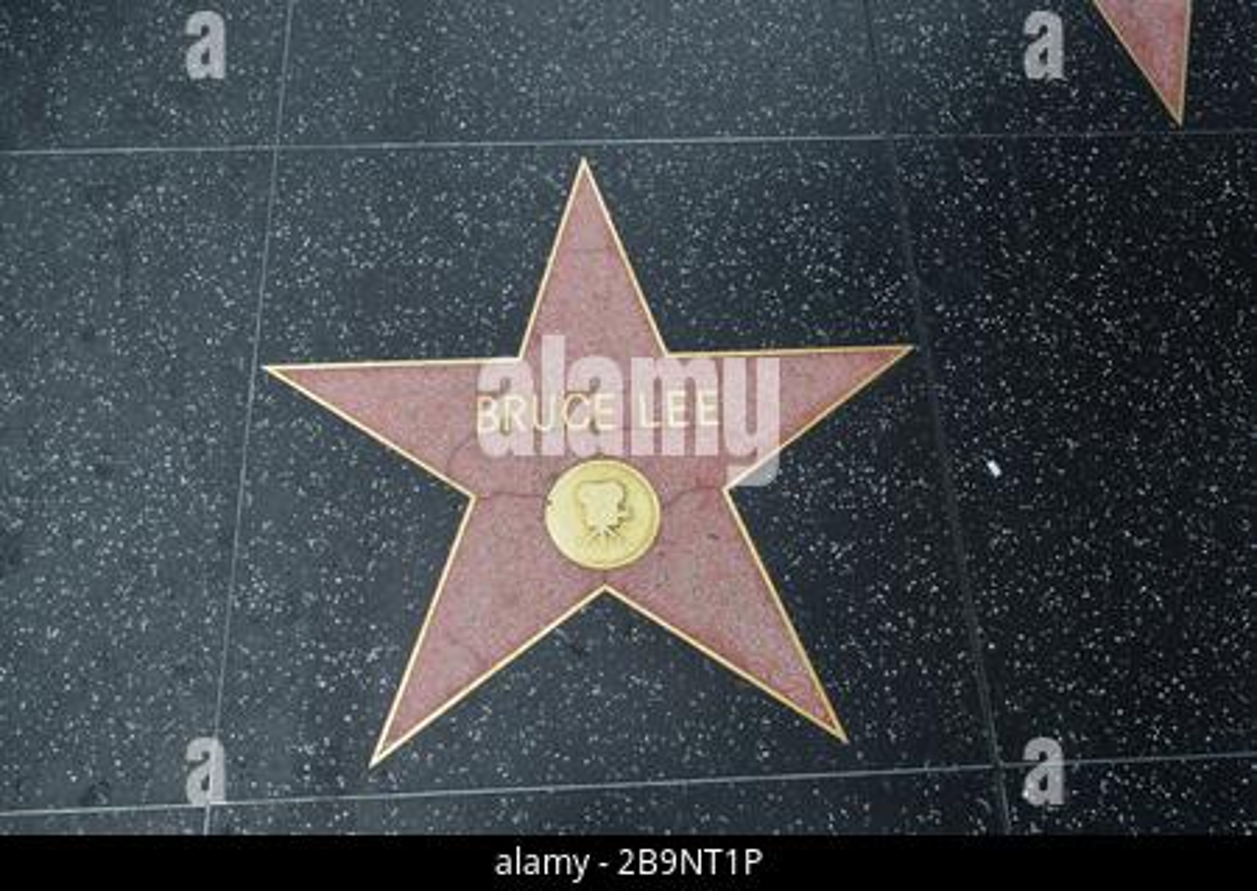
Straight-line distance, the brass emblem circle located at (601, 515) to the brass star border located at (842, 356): 0.39 m.
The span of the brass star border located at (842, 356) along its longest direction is 0.85 m.
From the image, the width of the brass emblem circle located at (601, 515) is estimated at 0.15 m.
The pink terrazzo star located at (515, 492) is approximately 0.90 m in width.
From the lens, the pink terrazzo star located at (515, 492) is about 2.58 m away.
